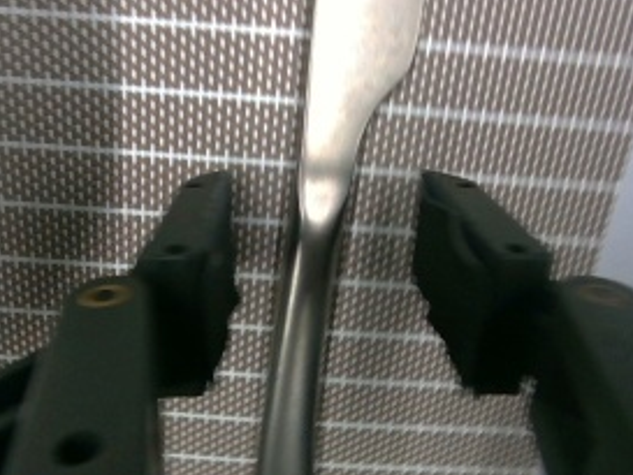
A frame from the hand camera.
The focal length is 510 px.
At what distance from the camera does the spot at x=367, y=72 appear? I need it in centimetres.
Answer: 10.0
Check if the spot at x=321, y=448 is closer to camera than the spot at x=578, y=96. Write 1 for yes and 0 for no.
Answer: 0
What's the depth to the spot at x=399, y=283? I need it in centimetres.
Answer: 12.0
